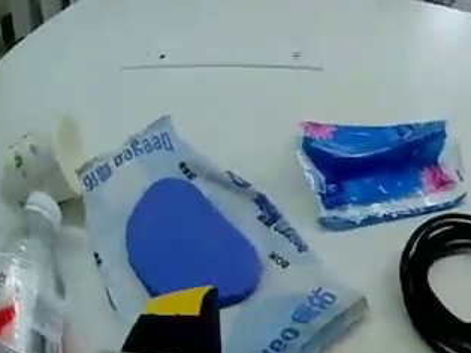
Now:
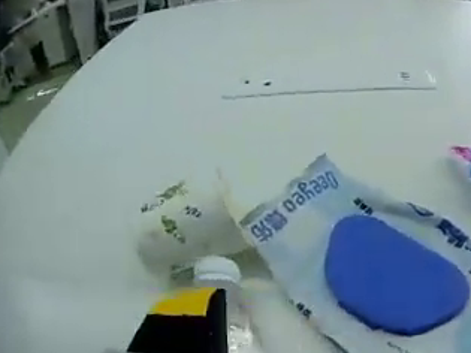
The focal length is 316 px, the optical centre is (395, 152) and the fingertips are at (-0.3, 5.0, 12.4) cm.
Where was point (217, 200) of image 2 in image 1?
[50, 141]
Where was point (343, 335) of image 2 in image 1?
[118, 291]
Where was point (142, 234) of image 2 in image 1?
[2, 167]
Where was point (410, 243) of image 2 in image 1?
[214, 213]
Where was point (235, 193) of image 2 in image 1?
[86, 145]
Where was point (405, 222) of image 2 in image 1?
[223, 191]
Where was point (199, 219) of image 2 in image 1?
[37, 157]
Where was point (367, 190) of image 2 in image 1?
[195, 155]
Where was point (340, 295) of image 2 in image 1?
[131, 253]
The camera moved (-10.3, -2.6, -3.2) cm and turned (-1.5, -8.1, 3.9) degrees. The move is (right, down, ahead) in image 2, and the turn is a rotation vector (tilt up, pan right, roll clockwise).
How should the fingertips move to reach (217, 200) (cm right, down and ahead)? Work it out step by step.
In image 1: (50, 141)
Lens distortion: too large to triangulate
Estimated depth: about 17.9 cm
Right of the camera: about -11.4 cm
Down from the camera: about 3.1 cm
Offset = (right, down, depth) - fingertips = (-11.4, 3.1, 17.9) - (-0.3, 5.0, 12.4) = (-11.1, -1.9, 5.5) cm
If I closed now, would that point be between the fingertips? no
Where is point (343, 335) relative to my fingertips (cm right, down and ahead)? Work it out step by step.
In image 1: (118, 291)
Lens distortion: too large to triangulate
Estimated depth: about 17.3 cm
Right of the camera: about -3.3 cm
Down from the camera: about 11.5 cm
Offset = (right, down, depth) - fingertips = (-3.3, 11.5, 17.3) - (-0.3, 5.0, 12.4) = (-3.0, 6.5, 4.9) cm
If I closed now, would that point be between the fingertips? no
